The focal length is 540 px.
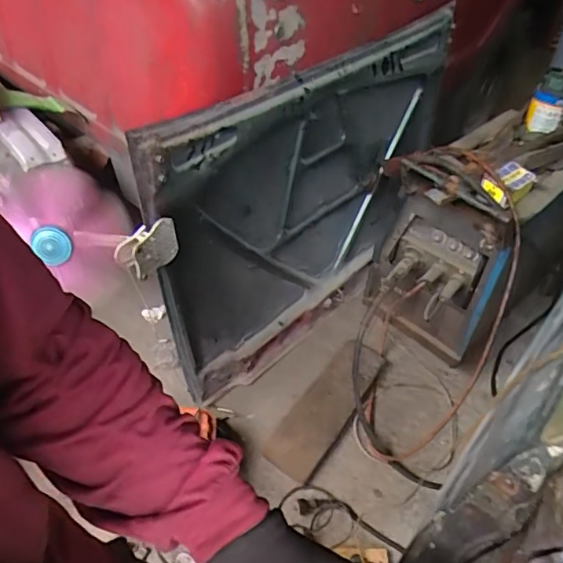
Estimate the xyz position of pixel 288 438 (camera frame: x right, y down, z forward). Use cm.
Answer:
(2.0, 43.9, 151.0)

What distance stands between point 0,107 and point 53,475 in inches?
48.55

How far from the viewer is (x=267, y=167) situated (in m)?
1.36

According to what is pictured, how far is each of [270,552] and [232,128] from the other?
92.6 centimetres

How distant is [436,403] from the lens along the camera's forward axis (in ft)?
5.56

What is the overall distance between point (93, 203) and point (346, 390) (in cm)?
89.0

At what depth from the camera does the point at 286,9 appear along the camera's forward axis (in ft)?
3.44

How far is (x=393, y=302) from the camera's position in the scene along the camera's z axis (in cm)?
171.2

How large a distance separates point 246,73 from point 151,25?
217mm

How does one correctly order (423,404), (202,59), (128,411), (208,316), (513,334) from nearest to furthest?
1. (128,411)
2. (202,59)
3. (208,316)
4. (423,404)
5. (513,334)

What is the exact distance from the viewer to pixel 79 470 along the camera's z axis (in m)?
0.40

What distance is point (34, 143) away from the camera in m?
1.31

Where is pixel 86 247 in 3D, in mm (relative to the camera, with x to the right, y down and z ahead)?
(-412, -72, 1139)

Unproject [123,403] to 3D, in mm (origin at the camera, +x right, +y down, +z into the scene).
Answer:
(-118, 91, 403)

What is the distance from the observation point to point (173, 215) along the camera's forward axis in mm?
1154

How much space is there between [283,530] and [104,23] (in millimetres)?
1261

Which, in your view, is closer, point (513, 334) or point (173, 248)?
point (173, 248)

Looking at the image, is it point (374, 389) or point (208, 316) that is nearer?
point (208, 316)

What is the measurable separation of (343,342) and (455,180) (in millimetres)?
675

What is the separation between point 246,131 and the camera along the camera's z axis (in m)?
1.20

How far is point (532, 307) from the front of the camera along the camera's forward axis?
1.99m

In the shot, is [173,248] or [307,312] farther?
[307,312]

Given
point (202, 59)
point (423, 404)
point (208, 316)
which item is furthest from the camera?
point (423, 404)
